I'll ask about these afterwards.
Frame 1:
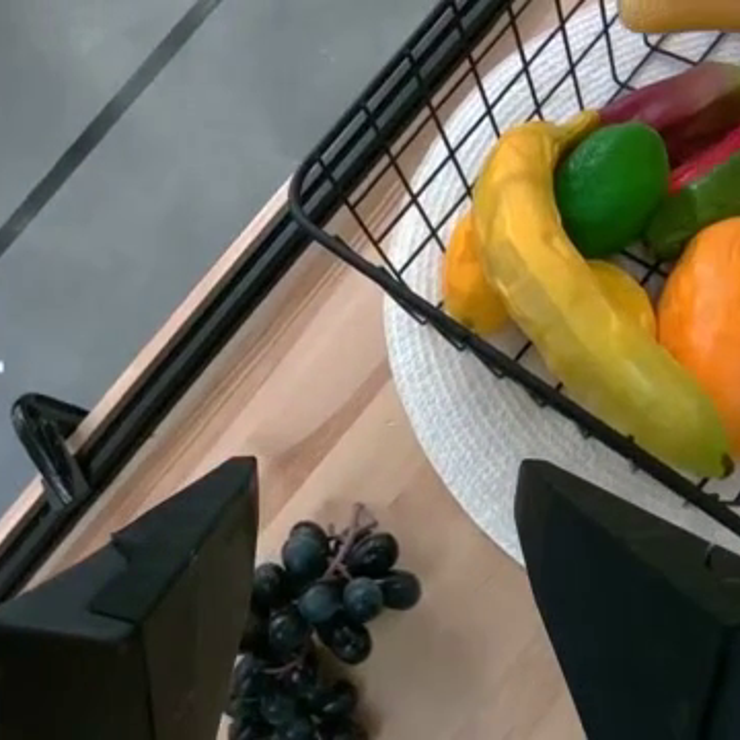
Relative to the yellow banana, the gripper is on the left.
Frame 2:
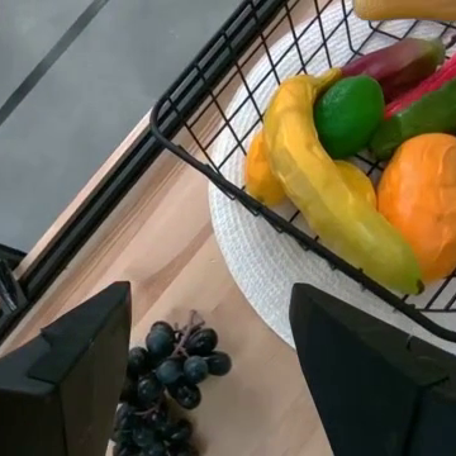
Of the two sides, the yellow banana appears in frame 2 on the right.
